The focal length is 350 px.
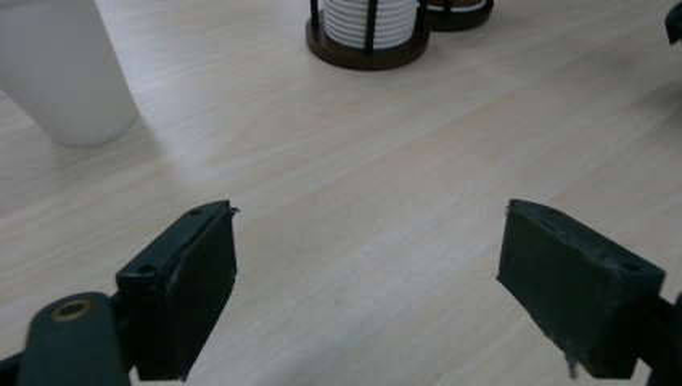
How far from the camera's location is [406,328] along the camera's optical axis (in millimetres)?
148

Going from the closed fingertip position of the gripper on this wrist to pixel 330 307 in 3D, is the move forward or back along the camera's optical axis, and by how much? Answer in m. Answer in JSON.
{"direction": "forward", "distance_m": 0.041}

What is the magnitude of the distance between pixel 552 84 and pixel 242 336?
28.0 centimetres

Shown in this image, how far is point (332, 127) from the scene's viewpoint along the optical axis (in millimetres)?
234

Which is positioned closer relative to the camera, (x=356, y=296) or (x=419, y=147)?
(x=356, y=296)

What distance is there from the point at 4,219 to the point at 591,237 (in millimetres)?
253

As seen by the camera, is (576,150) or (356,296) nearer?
(356,296)

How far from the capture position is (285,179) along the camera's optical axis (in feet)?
0.667

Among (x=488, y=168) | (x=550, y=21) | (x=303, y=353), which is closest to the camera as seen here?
(x=303, y=353)

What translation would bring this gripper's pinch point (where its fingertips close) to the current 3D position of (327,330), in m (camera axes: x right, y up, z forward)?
(-0.015, -0.051, 0.034)

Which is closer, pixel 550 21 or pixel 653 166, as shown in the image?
pixel 653 166

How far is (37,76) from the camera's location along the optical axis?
0.589 ft

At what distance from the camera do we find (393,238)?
17.7 cm

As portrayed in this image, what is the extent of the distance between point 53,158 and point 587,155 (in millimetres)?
331

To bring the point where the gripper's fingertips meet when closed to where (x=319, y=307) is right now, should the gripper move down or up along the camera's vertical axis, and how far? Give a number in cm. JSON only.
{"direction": "down", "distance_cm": 4.3}

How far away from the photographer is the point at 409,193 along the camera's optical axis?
0.645 feet

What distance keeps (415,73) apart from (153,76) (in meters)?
0.207

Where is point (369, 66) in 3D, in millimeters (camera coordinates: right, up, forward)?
(22, 100, 275)

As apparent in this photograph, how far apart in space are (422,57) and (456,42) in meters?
0.043

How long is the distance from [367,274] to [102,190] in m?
0.156

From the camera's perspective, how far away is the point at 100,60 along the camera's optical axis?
0.198 meters

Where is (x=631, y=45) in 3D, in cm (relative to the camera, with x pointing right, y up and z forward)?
(25.7, 13.1, 30.7)

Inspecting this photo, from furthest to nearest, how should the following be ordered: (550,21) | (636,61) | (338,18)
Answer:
1. (550,21)
2. (636,61)
3. (338,18)

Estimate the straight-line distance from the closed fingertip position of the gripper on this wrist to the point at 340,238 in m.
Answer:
0.066

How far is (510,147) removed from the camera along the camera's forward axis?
0.729ft

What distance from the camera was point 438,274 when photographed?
0.165 metres

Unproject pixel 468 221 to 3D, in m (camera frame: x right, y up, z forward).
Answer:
(0.068, -0.015, 0.185)
